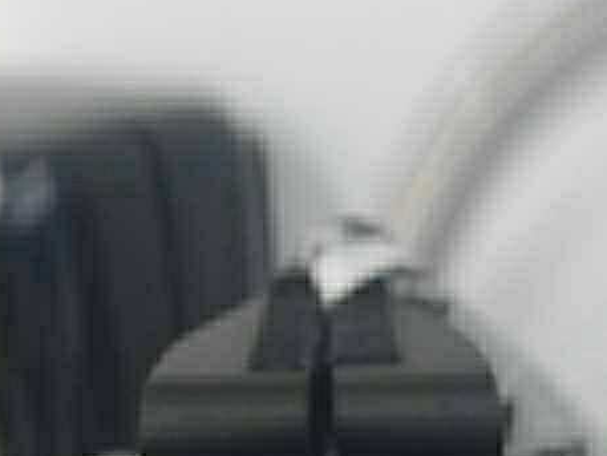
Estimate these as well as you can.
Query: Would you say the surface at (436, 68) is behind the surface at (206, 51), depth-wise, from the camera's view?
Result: no
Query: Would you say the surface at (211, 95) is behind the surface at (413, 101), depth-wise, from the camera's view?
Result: yes
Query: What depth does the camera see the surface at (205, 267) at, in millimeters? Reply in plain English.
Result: 412 mm from the camera.
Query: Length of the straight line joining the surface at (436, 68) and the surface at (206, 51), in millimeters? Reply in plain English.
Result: approx 137 mm
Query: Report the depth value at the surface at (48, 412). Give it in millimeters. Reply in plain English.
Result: Maybe 364 mm.
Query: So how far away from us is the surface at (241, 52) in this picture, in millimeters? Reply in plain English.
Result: The camera is 406 mm from the surface at (241, 52).
